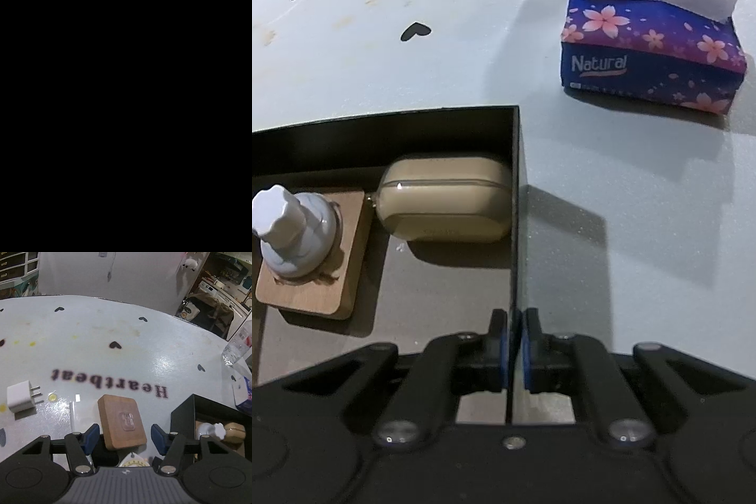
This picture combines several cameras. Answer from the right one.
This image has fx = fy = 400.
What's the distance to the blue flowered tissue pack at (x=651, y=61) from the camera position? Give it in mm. The z-distance from the camera to the blue flowered tissue pack at (x=651, y=61) is 205 mm.
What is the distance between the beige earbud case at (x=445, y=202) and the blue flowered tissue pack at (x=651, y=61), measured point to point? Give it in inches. Taking depth into account, the beige earbud case at (x=445, y=202) and the blue flowered tissue pack at (x=651, y=61) are 5.6 in apart.
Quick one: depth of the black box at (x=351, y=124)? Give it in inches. Measured from the camera, the black box at (x=351, y=124) is 6.6 in away.
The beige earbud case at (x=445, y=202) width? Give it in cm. The real-world width of the beige earbud case at (x=445, y=202) is close to 4.1 cm.
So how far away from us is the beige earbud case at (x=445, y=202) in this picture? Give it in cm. Measured from the camera, the beige earbud case at (x=445, y=202) is 17.8 cm away.
